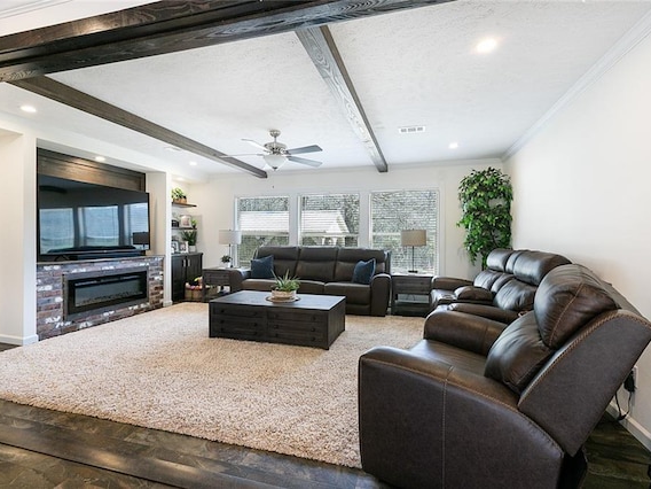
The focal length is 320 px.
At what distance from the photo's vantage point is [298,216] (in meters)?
6.57

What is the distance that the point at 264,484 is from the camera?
5.15 ft

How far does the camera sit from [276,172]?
21.7 feet

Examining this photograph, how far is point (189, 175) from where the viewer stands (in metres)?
6.56

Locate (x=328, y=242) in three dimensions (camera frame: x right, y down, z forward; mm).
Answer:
(62, -35, 6468)

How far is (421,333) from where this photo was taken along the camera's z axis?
4096mm

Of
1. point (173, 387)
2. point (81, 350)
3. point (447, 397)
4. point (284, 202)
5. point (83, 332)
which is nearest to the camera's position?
point (447, 397)

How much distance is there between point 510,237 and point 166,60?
4.91m

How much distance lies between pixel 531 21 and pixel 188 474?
3.23 meters

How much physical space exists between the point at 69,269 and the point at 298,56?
3.92 metres

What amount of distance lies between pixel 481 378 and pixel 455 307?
1.34 meters

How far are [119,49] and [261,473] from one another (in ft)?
7.98

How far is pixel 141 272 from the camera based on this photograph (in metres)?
5.34

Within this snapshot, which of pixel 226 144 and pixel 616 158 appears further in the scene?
pixel 226 144

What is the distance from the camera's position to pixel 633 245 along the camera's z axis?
2033 mm

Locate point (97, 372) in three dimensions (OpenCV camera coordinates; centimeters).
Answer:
(-198, 111, 284)

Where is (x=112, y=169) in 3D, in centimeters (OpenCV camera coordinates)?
(-348, -123, 535)

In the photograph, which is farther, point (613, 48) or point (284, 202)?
point (284, 202)

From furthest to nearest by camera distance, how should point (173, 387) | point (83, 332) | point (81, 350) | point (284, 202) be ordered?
point (284, 202) > point (83, 332) > point (81, 350) > point (173, 387)

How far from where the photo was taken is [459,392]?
4.37 ft

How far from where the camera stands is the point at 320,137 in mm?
4388

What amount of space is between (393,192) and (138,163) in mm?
4365

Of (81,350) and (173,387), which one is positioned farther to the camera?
(81,350)
